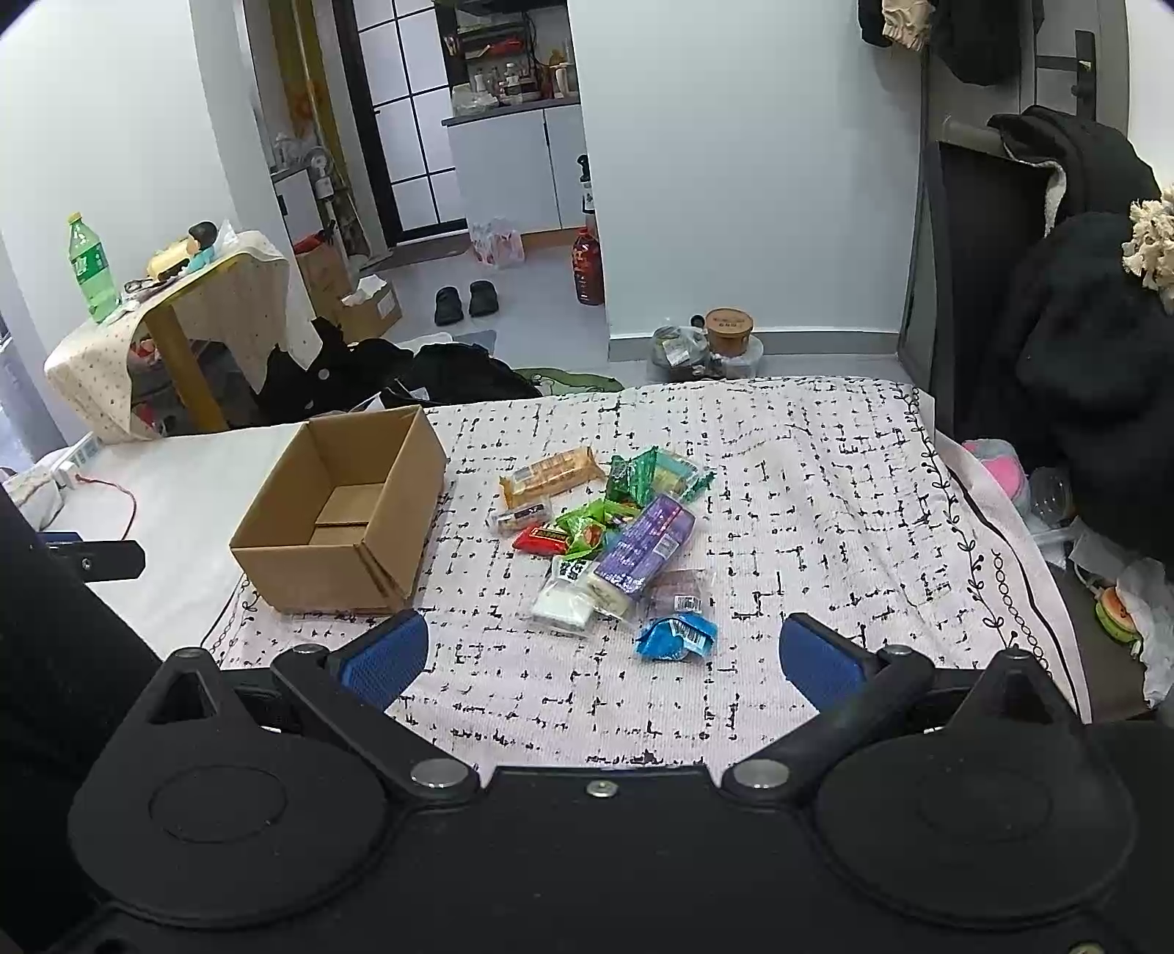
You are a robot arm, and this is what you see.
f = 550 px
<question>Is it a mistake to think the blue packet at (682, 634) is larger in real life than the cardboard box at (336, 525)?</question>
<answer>Yes.</answer>
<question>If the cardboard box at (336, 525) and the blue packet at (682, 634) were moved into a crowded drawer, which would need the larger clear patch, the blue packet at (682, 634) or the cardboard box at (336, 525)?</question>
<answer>The cardboard box.</answer>
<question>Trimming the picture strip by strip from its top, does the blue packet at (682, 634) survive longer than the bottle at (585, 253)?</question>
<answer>Yes.</answer>
